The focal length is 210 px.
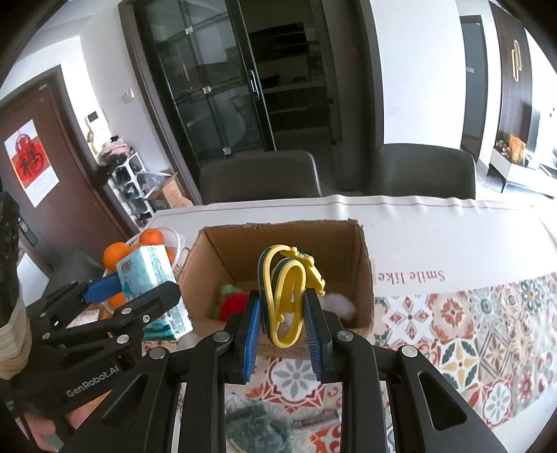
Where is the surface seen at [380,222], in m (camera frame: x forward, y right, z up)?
(0.464, 0.231, 0.042)

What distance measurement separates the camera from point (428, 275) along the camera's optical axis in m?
0.342

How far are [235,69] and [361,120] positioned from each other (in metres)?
0.915

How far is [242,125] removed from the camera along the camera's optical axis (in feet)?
4.369

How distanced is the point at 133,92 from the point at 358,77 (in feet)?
5.305

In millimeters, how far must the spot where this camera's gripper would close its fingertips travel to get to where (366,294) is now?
127

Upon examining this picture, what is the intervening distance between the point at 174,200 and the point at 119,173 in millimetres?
579

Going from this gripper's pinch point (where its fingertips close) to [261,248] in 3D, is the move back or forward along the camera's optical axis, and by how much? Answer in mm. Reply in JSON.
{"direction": "forward", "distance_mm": 202}

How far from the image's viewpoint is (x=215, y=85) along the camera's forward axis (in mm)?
1115

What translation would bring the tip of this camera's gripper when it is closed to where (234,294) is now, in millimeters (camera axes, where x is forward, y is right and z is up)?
(193, -76, -48)

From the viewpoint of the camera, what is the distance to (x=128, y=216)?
1.662 meters

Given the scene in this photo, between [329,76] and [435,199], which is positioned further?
[329,76]

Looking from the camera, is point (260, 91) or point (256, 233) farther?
point (260, 91)

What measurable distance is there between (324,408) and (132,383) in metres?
0.292

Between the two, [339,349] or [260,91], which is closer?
[339,349]

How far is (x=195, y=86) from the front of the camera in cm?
111.9

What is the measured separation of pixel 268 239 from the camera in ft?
1.030

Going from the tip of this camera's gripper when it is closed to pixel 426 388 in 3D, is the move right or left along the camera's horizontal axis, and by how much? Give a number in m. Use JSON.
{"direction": "right", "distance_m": 0.049}

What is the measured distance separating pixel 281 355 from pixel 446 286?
0.325 metres

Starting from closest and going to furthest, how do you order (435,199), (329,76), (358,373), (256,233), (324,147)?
(358,373) < (256,233) < (435,199) < (329,76) < (324,147)

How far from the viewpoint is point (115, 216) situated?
1.586m

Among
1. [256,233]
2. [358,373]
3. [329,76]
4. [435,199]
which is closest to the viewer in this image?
[358,373]

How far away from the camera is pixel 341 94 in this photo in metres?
1.159

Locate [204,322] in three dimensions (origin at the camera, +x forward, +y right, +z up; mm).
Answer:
(215, -85, -91)

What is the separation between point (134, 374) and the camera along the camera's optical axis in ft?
0.166

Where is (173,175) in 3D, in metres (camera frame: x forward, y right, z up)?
(1.539, -0.889, 0.530)

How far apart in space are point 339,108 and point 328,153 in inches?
39.42
